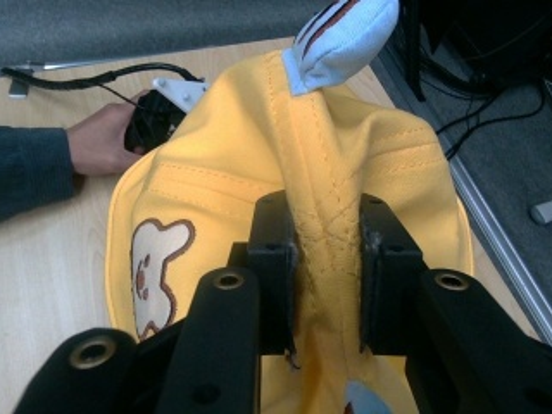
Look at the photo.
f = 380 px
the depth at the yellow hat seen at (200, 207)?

Roughly 0.124 m from the viewpoint.

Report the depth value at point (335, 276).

I'd estimate 0.091 m.

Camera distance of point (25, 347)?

Around 0.368 m.

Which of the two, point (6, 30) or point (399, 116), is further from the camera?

Point (6, 30) is more distant.

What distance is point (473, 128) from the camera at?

Looks like 1.474 m.

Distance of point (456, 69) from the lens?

Depth: 1.591 m.

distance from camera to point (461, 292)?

Estimated at 0.069 m.

